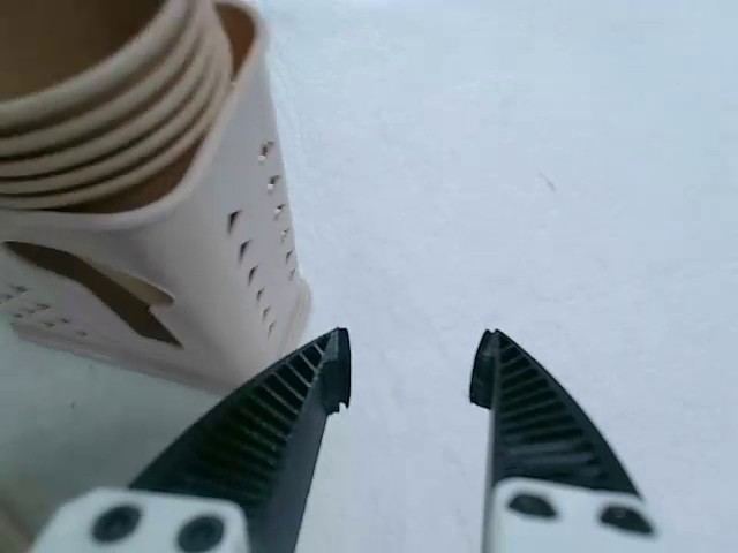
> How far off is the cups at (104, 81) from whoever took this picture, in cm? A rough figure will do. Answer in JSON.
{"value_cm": 10}
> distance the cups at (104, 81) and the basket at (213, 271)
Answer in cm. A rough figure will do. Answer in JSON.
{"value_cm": 6}
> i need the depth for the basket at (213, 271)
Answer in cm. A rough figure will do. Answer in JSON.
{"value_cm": 15}
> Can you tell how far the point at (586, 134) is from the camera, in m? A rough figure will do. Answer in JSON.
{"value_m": 0.33}
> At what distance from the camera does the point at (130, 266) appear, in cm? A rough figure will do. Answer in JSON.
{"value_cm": 13}
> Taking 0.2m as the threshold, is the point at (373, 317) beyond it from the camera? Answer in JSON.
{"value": true}
